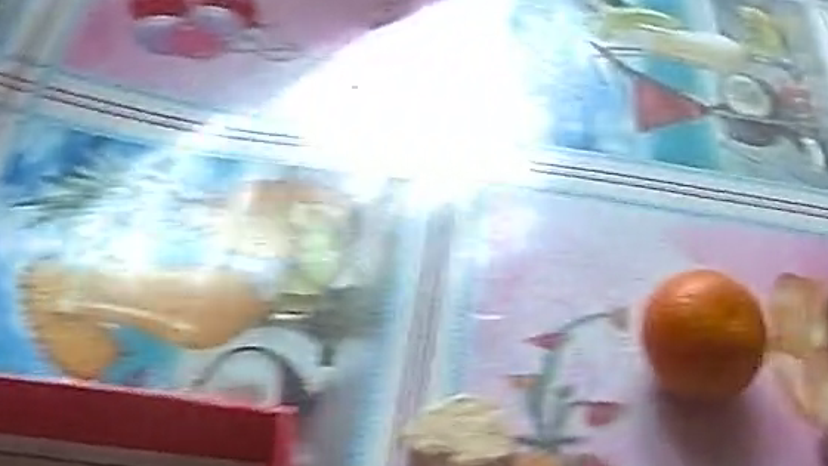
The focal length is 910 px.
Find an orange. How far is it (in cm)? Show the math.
Position in the image: (707, 338)
Opposite edges: (704, 269), (704, 398)
Size in pixels = 398 − 269 = 129 px
Actual size ≈ 3.2 cm
Distance from the camera = focal length × actual size / size in pixels = 910 × 3.2 / 129 = 22.6 cm
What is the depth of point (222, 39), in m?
0.300
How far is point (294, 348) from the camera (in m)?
0.234
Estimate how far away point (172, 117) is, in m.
0.283
